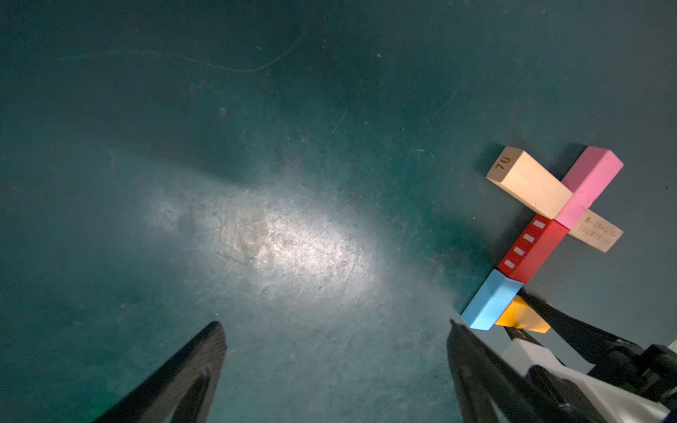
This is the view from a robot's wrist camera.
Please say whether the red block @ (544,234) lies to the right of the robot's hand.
Yes

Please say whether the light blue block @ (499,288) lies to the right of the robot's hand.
Yes

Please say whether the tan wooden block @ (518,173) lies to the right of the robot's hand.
Yes

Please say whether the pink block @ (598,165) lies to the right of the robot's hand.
Yes

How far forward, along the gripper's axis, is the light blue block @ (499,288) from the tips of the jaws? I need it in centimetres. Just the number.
9

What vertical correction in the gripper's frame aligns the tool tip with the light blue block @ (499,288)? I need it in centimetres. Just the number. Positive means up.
-7

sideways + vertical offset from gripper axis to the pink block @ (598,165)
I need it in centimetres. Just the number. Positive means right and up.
20, 3

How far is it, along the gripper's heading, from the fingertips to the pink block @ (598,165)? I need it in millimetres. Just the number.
110

